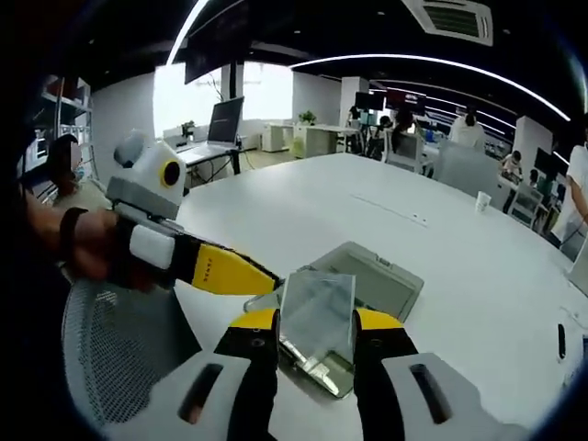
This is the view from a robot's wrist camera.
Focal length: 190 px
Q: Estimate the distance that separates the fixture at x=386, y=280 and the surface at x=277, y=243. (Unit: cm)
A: My estimate is 22.8 centimetres.
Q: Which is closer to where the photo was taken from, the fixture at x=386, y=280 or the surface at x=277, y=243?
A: The fixture at x=386, y=280, I think.
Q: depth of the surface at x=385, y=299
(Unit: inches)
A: 10.2 inches.
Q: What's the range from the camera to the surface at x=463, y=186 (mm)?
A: 916 millimetres.
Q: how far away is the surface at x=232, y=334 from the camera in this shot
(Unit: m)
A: Estimated at 0.071 metres.
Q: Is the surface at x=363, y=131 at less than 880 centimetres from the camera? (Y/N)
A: Y.
